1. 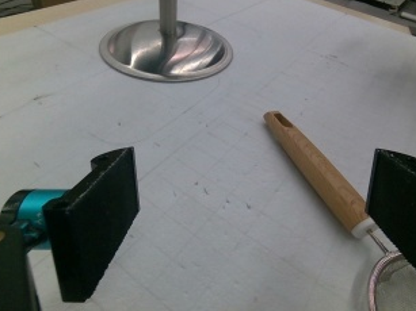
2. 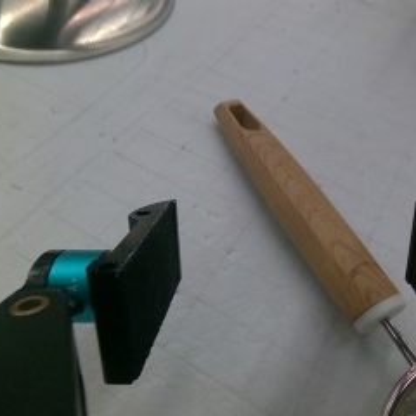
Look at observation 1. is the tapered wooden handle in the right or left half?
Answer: right
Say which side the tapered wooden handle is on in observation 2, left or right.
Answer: right
